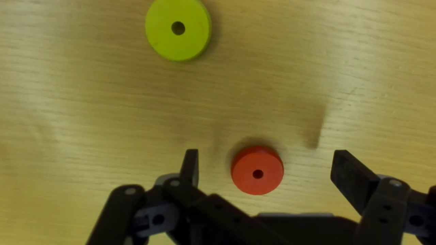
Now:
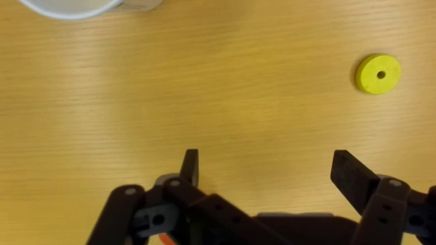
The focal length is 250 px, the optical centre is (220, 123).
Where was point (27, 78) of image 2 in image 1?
out of view
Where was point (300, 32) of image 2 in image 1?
out of view
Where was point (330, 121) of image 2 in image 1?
[114, 92]
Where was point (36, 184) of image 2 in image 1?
out of view
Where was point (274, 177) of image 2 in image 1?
[33, 162]
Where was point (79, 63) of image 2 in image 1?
out of view
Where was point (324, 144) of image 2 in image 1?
[106, 126]
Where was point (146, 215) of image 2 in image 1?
on the gripper
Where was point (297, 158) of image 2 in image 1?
[67, 141]
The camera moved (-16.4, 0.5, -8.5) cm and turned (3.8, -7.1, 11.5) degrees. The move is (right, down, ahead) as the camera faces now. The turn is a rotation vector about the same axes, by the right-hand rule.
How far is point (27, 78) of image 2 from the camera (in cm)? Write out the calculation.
In image 1: out of view, so can't triangulate
Depth ≈ 25.4 cm
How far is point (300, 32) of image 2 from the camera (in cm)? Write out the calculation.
In image 1: out of view, so can't triangulate
Depth ≈ 23.0 cm
